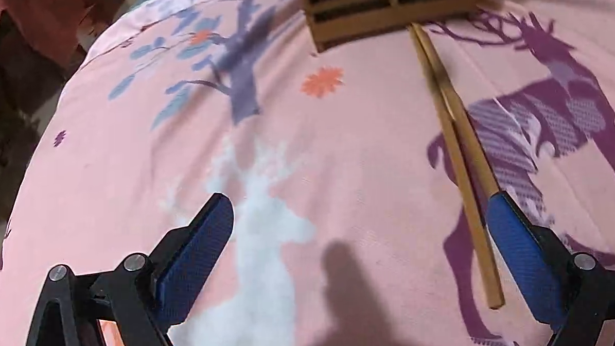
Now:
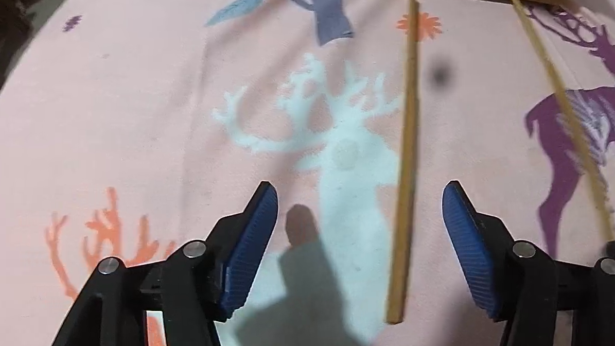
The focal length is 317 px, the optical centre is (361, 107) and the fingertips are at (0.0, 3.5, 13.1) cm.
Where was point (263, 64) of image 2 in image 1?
[193, 153]
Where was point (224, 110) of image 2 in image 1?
[166, 199]
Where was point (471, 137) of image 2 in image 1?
[367, 184]
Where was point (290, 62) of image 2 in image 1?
[212, 147]
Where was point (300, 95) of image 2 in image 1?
[218, 175]
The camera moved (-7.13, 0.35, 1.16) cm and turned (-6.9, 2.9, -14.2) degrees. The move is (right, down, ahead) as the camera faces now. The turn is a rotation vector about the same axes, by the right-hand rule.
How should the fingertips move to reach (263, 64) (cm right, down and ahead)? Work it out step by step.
In image 1: (193, 153)
Lens distortion: too large to triangulate
Depth by eye ≈ 18.1 cm
Right of the camera ≈ -5.8 cm
Down from the camera ≈ -2.6 cm
From the fingertips = (right, down, depth) − fingertips = (-5.8, -2.6, 18.1) − (0.0, 3.5, 13.1) = (-5.8, -6.1, 5.0) cm
Between the fingers? no
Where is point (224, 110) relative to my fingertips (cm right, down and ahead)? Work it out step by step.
In image 1: (166, 199)
Lens distortion: too large to triangulate
Depth by eye ≈ 16.1 cm
Right of the camera ≈ -7.5 cm
Down from the camera ≈ 0.2 cm
From the fingertips = (right, down, depth) − fingertips = (-7.5, 0.2, 16.1) − (0.0, 3.5, 13.1) = (-7.5, -3.3, 3.0) cm
Between the fingers? no
